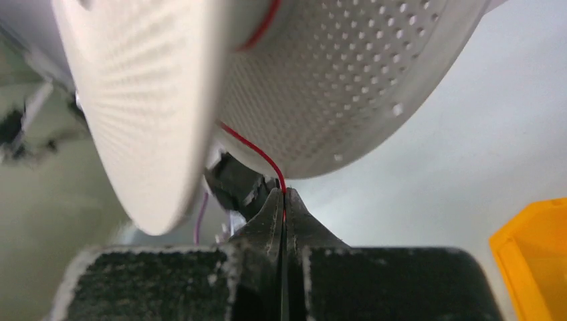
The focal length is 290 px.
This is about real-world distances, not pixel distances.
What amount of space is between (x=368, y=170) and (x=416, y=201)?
0.373ft

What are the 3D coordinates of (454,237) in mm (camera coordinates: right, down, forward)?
(202, 91, 342)

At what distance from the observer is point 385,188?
1.489 ft

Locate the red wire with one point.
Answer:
(257, 150)

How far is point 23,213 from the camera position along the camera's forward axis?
44.61 inches

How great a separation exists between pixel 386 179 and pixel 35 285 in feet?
5.144

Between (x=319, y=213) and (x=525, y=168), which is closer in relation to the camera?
(x=525, y=168)

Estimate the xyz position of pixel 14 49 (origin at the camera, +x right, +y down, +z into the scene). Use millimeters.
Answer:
(-579, -238, 609)

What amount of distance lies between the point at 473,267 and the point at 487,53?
0.679 meters

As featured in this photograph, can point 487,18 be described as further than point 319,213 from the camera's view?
Yes

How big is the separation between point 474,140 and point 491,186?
0.307 ft

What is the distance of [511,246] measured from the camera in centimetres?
26.5

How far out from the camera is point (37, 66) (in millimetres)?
632

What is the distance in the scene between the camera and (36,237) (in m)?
1.187

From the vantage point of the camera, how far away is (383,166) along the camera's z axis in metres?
0.488

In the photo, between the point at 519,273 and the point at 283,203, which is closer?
the point at 283,203

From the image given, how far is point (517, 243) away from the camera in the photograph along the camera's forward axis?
0.272 meters

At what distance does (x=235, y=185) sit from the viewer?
1.499 feet
